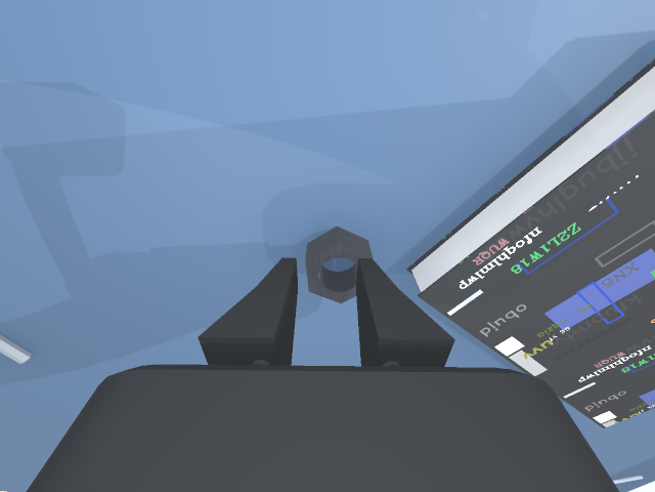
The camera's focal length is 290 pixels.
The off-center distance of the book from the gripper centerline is eleven centimetres to the right.
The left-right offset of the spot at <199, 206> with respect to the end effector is six centimetres to the left.
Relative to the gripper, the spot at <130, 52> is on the left.
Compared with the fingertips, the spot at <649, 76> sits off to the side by twelve centimetres to the right.
